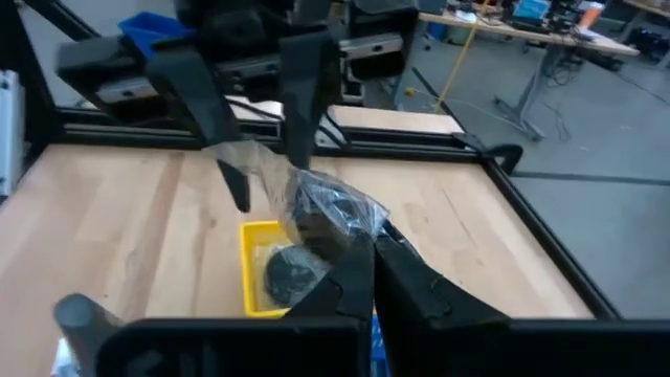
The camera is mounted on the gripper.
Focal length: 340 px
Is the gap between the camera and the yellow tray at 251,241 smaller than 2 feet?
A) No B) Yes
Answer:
B
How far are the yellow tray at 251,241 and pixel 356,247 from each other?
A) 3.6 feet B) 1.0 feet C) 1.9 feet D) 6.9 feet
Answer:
B
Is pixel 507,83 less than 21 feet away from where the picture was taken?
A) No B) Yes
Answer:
B
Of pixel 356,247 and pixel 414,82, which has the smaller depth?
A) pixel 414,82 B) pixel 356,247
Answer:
B
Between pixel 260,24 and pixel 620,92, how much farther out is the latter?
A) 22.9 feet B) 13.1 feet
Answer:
B
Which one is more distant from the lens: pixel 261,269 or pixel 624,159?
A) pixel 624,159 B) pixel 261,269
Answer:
A
